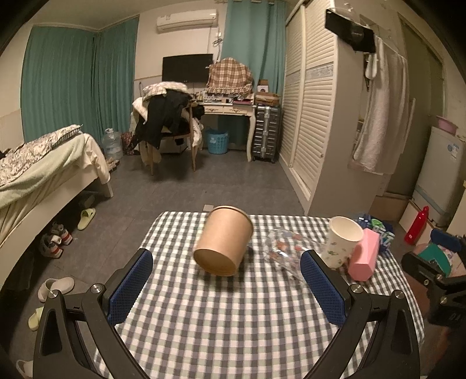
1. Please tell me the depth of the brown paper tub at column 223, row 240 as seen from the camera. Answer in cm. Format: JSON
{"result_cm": 25.9}
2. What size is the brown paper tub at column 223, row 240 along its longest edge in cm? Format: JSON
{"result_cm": 12.0}
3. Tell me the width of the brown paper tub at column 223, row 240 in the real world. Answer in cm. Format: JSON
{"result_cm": 7.5}
